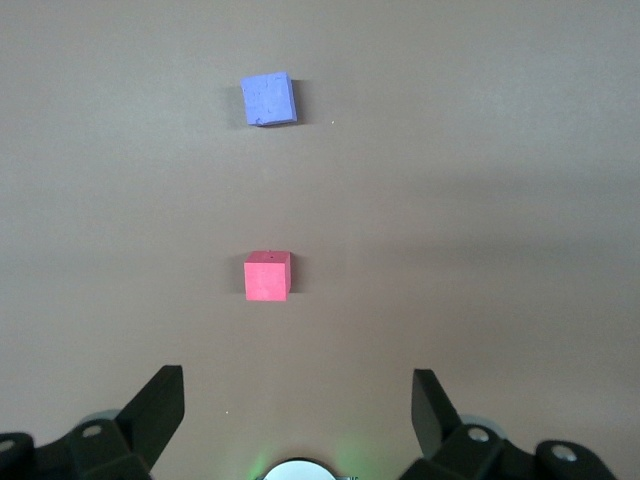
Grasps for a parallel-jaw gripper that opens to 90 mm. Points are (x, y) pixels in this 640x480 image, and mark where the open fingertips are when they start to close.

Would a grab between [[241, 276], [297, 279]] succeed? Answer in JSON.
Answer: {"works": true}

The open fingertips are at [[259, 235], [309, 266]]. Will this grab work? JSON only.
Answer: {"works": false, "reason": "slips"}

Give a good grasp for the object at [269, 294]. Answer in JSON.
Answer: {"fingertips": [[243, 274], [294, 274]]}

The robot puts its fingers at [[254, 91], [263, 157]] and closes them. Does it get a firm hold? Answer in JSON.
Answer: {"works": false, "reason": "finger_hits_object"}

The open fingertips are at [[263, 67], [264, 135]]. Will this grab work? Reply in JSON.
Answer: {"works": true}

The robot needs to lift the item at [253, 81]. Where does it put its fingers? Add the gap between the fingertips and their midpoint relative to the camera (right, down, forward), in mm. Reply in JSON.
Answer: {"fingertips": [[242, 106], [302, 96]], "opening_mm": 84, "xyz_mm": [-70, -196, 530]}

